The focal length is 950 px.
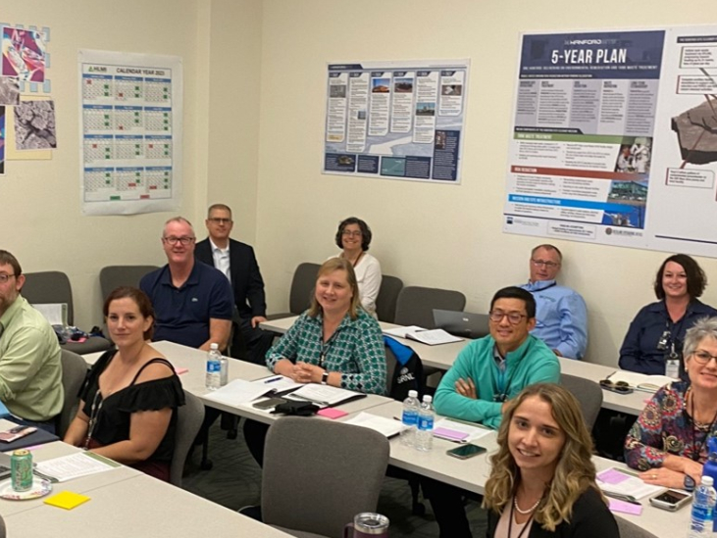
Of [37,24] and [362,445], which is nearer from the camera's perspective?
[362,445]

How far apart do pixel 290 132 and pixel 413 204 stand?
125cm

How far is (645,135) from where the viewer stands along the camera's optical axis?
569 centimetres

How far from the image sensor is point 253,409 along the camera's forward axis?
4000 mm

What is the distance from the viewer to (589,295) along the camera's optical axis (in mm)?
5980

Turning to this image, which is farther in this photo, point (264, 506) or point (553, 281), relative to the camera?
point (553, 281)

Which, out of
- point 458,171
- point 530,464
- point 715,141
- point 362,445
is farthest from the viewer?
point 458,171

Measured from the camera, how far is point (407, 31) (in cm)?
663

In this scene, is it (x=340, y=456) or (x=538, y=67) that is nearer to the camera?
(x=340, y=456)

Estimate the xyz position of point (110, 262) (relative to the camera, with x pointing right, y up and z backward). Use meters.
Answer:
(-1.80, 0.05, -6.73)

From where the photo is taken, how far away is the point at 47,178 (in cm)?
626

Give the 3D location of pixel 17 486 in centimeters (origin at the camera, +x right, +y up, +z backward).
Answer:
(-110, -70, -293)

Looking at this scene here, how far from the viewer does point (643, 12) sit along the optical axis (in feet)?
18.6

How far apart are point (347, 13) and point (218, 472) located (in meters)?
3.53

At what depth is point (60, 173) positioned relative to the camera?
6.33 metres

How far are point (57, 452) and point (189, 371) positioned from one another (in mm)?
1277

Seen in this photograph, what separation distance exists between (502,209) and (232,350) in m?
1.99

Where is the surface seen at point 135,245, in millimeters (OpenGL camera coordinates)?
(-1645, 175, -6891)

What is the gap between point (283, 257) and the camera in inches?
295

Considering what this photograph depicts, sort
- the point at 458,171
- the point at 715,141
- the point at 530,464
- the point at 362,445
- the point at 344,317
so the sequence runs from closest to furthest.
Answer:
1. the point at 530,464
2. the point at 362,445
3. the point at 344,317
4. the point at 715,141
5. the point at 458,171

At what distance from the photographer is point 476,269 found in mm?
6433

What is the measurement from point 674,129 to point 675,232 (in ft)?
1.90

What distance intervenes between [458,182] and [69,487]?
4025mm
